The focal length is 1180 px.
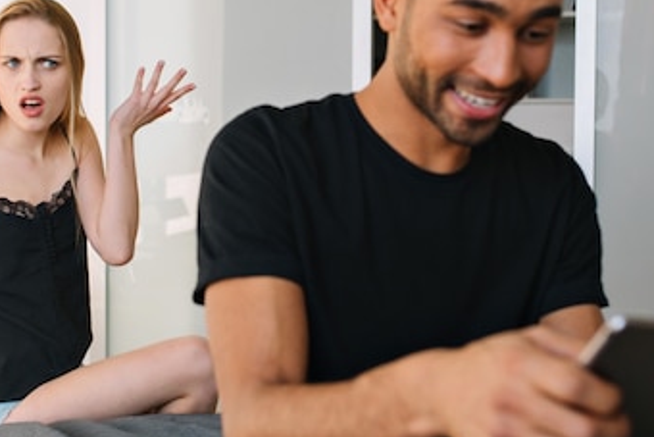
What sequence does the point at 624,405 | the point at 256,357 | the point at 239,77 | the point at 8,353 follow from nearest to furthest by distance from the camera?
1. the point at 624,405
2. the point at 256,357
3. the point at 8,353
4. the point at 239,77

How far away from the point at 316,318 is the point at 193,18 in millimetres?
2495

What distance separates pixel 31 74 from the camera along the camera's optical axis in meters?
2.42

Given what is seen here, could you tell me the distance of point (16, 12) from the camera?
8.09ft

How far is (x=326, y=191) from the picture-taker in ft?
4.32

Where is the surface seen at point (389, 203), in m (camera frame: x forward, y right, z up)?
(1.33, 0.07, 0.02)

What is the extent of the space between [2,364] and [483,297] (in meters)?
1.23

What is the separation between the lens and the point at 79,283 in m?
2.44

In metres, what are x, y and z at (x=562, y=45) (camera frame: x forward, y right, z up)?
(4.16, 0.84, 0.61)

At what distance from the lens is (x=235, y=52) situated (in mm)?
3595

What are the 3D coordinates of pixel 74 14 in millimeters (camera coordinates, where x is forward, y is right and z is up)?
(3762, -812, 655)

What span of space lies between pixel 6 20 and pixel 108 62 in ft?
4.14

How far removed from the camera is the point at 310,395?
1.10 meters

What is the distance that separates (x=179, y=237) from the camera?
12.2ft

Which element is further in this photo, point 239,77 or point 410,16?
point 239,77

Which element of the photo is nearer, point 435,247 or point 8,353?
point 435,247

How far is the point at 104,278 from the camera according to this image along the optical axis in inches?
147

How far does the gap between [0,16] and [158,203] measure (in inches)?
51.9

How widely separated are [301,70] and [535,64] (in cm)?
230

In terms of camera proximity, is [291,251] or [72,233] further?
[72,233]

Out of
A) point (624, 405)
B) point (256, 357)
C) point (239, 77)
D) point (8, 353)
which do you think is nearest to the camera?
point (624, 405)

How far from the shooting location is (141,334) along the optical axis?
3755 millimetres

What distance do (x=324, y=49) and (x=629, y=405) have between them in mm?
2650
